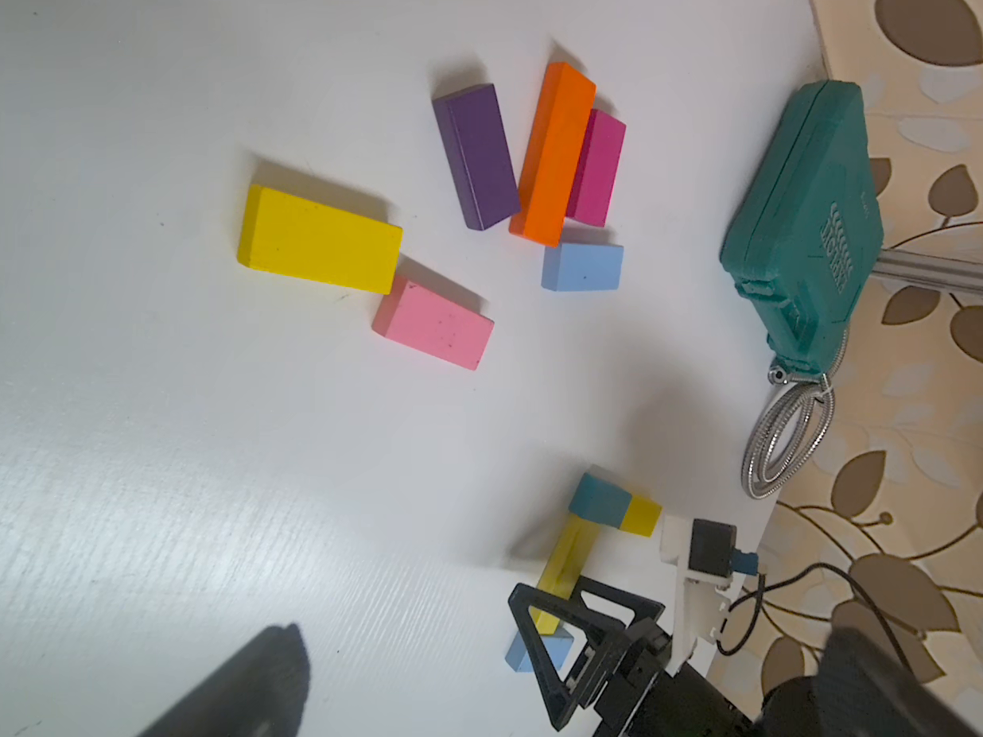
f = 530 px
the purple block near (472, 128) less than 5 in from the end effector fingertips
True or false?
False.
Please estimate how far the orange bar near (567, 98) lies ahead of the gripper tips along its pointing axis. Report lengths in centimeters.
Something like 25.5 cm.
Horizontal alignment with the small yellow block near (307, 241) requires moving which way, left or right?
Looks like left.
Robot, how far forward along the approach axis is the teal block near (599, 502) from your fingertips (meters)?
The teal block near (599, 502) is 0.258 m ahead.
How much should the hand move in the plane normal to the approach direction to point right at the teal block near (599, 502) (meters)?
To line the gripper up with the teal block near (599, 502) in its own frame, it should move 0.028 m right and 0.196 m down.
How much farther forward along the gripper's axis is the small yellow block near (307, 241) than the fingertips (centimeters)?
14.8 cm or so.
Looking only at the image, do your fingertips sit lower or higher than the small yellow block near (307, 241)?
In the image, the fingertips appear lower than the small yellow block near (307, 241).
